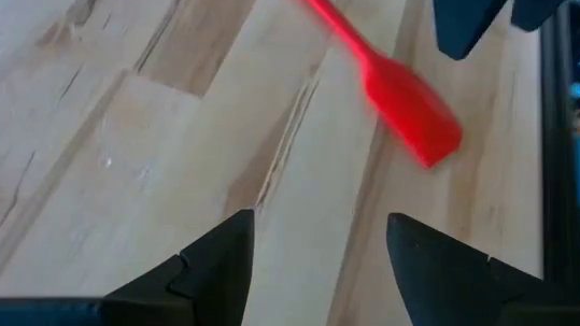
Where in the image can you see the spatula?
(397, 97)

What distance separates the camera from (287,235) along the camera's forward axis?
0.154 m

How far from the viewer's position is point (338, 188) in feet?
0.550

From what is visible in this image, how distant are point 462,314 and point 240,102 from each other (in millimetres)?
140

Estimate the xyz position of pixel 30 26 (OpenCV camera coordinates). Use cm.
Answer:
(-13.3, -7.0, 17.7)

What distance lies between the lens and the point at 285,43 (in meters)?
0.201

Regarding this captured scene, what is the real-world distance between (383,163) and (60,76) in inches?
6.50

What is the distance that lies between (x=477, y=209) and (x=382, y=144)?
58 millimetres

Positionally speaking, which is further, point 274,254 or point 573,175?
point 573,175

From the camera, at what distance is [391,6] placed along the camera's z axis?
0.231 metres

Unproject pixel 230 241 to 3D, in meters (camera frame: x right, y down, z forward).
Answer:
(-0.014, 0.019, 0.082)

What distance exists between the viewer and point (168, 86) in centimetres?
17.6

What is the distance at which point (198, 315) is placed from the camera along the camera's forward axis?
6.1cm

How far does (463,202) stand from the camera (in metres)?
0.177

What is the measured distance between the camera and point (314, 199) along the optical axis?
0.536ft

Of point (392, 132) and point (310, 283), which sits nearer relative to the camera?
point (310, 283)

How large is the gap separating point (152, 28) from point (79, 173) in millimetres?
89
